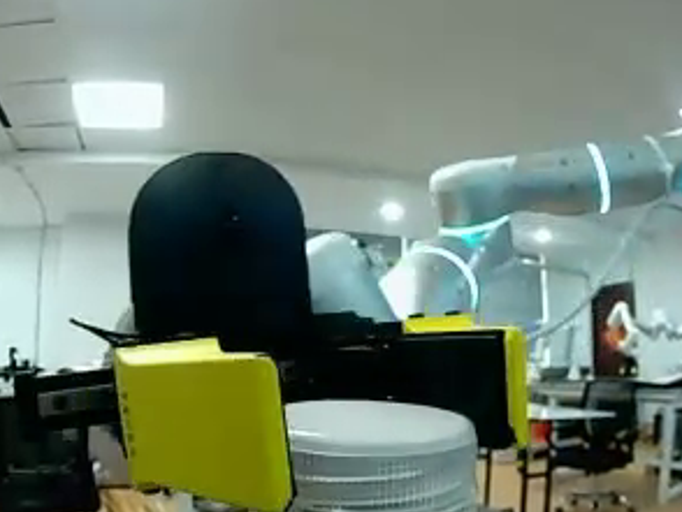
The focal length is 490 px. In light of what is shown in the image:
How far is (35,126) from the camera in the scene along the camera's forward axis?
2150mm

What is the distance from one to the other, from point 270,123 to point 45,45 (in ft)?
3.999

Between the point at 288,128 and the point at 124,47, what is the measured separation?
3.345 feet

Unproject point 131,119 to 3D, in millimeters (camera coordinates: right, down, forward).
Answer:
(-1031, -719, 2241)

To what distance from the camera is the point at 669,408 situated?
2.855 metres

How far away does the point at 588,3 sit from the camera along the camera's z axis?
157.6 centimetres

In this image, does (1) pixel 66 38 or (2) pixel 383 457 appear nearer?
(2) pixel 383 457

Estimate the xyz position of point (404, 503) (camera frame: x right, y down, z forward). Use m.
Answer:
(0.010, 0.039, 0.070)

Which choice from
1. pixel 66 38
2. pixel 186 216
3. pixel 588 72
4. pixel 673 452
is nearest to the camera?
pixel 186 216

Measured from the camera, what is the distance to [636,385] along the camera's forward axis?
2.989 meters

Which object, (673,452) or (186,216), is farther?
(673,452)

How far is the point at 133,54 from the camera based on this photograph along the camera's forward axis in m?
1.823

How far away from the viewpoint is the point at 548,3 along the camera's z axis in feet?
5.301

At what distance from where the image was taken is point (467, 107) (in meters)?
2.402

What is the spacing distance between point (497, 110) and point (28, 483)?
2608 mm

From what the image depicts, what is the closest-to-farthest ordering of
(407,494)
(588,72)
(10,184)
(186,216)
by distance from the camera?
(407,494) < (186,216) < (588,72) < (10,184)

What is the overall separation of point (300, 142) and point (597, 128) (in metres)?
1.682

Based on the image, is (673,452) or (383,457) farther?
(673,452)

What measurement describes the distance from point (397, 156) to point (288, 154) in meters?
0.639

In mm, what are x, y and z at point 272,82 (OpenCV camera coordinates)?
(-310, -812, 2161)

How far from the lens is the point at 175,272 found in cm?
19.0

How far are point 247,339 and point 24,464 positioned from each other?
5.163ft

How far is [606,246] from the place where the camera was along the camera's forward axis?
4.044 meters
